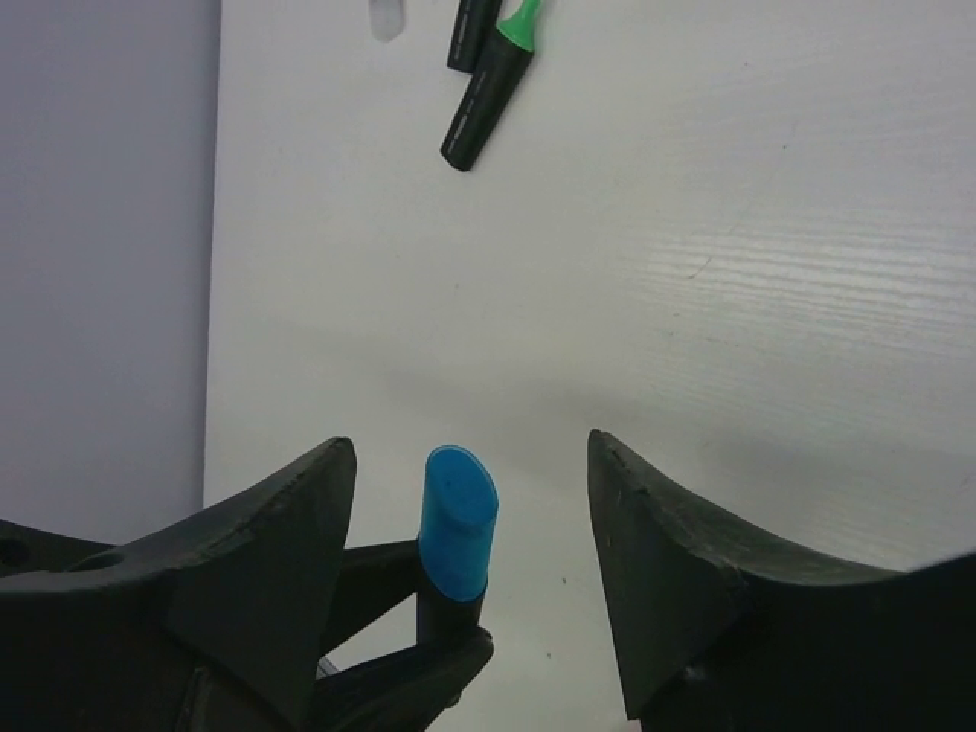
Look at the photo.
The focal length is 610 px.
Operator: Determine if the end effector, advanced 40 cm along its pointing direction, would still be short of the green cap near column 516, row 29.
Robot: no
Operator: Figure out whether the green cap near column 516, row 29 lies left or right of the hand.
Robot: Right, that's it.
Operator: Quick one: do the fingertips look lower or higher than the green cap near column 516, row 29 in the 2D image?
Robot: The fingertips are lower in the 2D image.
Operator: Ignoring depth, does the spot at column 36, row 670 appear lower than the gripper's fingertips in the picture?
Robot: Yes.
